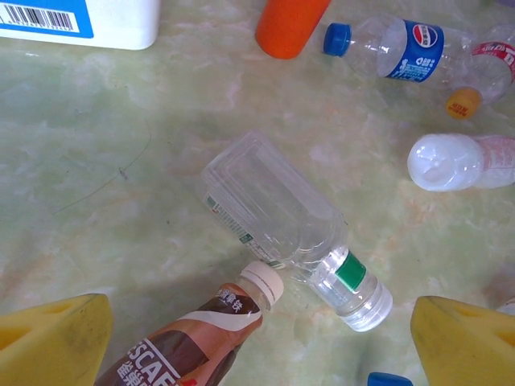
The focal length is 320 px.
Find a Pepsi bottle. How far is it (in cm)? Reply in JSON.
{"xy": [387, 46], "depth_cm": 31.7}
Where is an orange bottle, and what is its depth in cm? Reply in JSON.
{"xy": [286, 24], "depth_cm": 28.3}
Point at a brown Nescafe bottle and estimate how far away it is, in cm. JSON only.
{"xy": [191, 351], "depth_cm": 17.4}
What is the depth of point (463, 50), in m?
0.330
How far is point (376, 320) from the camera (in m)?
0.220
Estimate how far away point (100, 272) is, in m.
0.216
